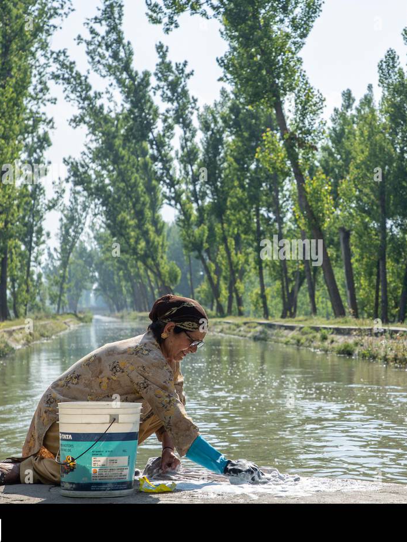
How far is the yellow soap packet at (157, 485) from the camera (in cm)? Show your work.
Opposite edges: (138, 481), (175, 488)
True size ~ 26.5 cm
Size in the image = sqrt((175 - 138)**2 + (488 - 481)**2) = 38 px
Focal length ~ 900 px
Distance = focal length * true size / size in the image = 900 * 26.5 / 38 = 627.6 cm
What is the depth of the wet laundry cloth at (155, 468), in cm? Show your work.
Opposite edges: (136, 469), (179, 469)
True size ~ 33.3 cm
Size in the image = 179 - 136 = 43 px
Distance = focal length * true size / size in the image = 900 * 33.3 / 43 = 697.0 cm
